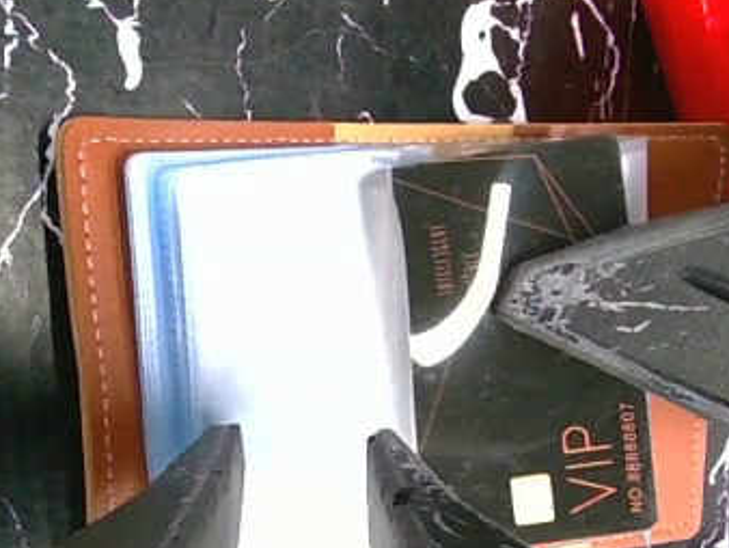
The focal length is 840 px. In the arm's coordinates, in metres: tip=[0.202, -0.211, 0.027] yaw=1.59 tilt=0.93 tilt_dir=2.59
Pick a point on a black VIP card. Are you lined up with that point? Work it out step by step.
Black VIP card: at (533, 434)
Where the gripper would land if lowered vertically: (264, 436)
Gap right in the picture ≈ 0.058 m
Gap up in the picture ≈ -0.004 m
Picture right, in the arm's axes = (cos(yaw), sin(yaw)) = (cos(1.59), sin(1.59)) = (-0.019, 1.000)
Picture up, in the arm's axes = (-sin(yaw), cos(yaw)) = (-1.000, -0.019)
Move = gap right × picture right + gap up × picture up = 0.058 × (-0.019, 1.000) + (-0.004) × (-1.000, -0.019) = (0.003, 0.058) m
Target = tip + move = (0.202, -0.211) + (0.003, 0.058) = (0.205, -0.153) m
Distance to move = √(0.003² + 0.058²) = 0.058 m
Lined up (within 0.02 m)? 0.058 ≥ 0.02, so no
